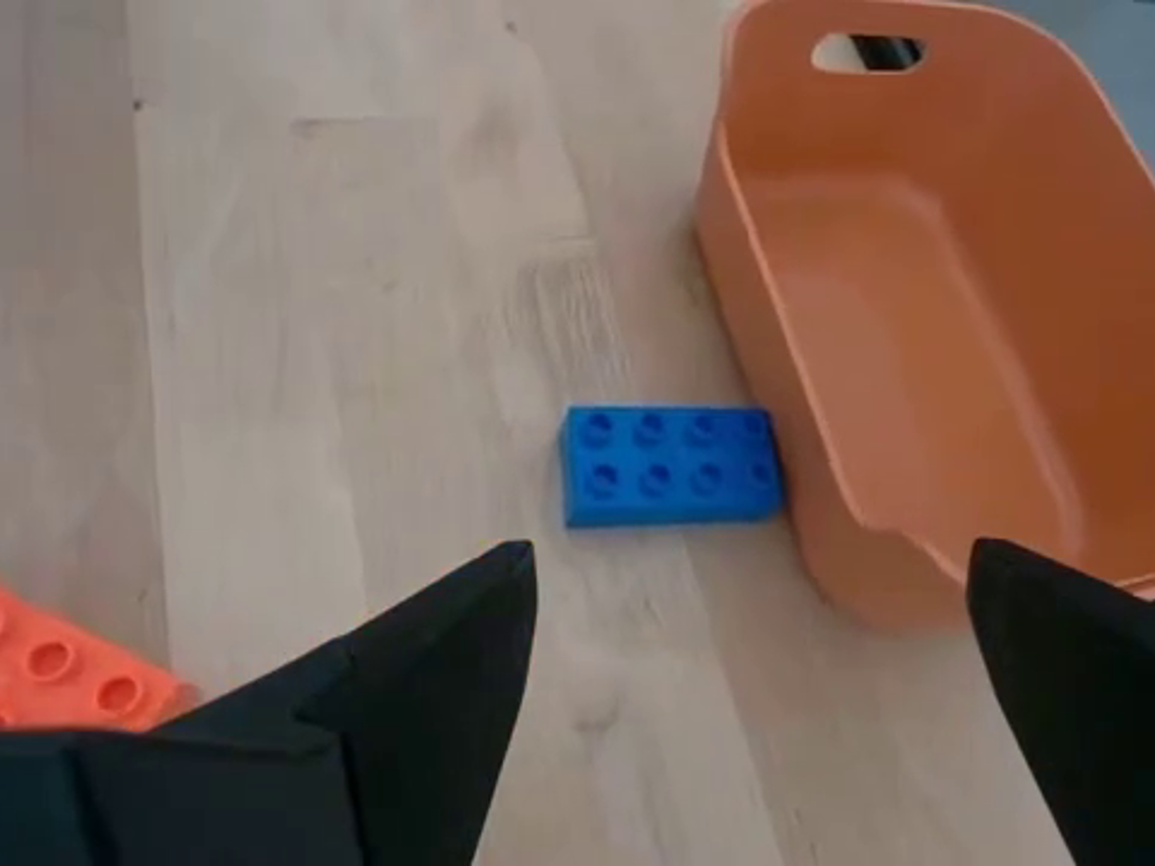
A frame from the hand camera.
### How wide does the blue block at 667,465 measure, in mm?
34

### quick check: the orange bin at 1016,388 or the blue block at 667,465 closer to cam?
blue block

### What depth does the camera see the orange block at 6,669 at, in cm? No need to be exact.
16

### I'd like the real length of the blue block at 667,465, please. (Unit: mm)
64

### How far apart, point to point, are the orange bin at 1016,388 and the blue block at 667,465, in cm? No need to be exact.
16

